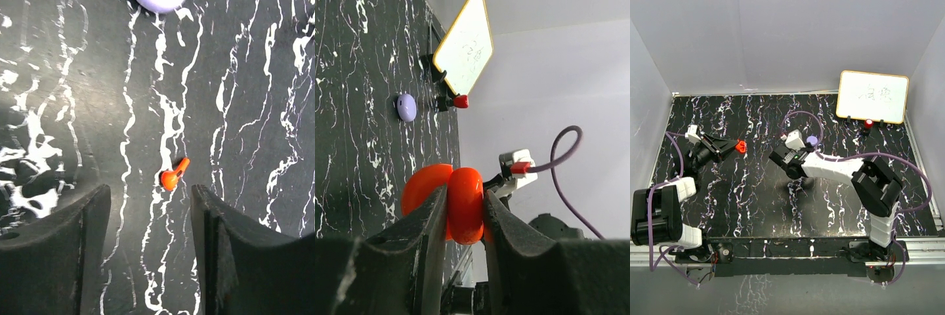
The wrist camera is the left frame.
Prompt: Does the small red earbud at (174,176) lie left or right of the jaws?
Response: right

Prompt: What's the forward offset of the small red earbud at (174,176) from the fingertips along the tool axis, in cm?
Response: 5

